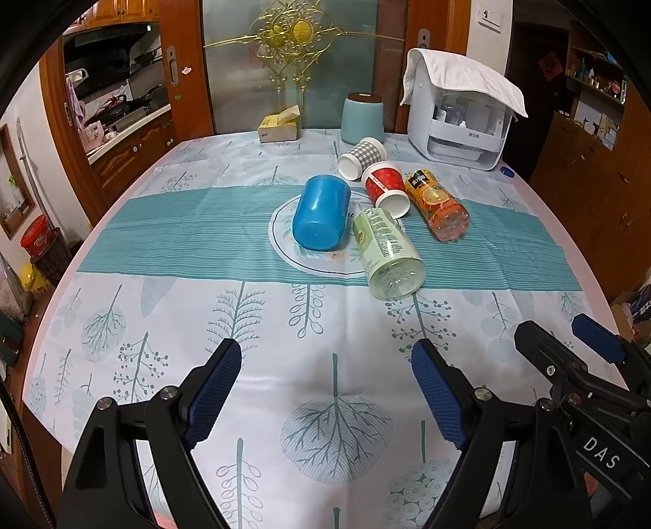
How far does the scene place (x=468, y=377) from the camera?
221 mm

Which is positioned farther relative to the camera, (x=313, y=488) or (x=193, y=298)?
(x=193, y=298)

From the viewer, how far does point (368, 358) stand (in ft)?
0.787

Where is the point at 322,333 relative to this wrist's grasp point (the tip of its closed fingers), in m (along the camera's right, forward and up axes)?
(-0.002, 0.127, -0.025)

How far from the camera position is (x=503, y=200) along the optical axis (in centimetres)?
46.1

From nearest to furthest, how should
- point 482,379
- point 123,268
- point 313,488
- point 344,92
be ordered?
point 313,488 < point 482,379 < point 123,268 < point 344,92

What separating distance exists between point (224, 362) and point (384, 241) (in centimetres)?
20.9

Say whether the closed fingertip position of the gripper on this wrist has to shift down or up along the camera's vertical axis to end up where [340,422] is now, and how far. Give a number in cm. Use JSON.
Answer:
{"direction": "down", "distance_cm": 9.6}

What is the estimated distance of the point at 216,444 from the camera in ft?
0.582

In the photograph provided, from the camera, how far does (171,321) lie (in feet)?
0.844

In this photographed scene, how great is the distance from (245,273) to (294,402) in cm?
17.1

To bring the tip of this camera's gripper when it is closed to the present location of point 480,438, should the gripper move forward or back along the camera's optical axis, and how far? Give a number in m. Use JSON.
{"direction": "back", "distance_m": 0.080}

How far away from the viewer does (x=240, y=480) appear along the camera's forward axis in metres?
0.157

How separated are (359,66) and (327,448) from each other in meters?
0.873

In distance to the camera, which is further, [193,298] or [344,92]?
[344,92]

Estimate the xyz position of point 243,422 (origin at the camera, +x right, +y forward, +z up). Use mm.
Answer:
(-74, 195, -134)

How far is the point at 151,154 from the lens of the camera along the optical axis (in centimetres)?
129.9

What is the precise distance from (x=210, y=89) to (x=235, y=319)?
75.5 cm

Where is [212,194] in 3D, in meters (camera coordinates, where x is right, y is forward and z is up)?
(-0.213, 0.428, 0.156)

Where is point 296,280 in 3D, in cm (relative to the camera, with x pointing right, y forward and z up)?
(-3.4, 30.3, -0.5)

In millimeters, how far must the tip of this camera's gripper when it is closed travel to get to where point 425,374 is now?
56

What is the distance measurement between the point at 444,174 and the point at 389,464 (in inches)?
22.48

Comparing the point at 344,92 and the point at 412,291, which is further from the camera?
the point at 344,92

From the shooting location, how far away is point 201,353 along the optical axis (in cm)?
23.6

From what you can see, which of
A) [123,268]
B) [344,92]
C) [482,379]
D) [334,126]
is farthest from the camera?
[334,126]

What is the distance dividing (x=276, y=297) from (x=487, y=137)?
62.3 centimetres

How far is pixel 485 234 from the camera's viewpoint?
37.4 centimetres
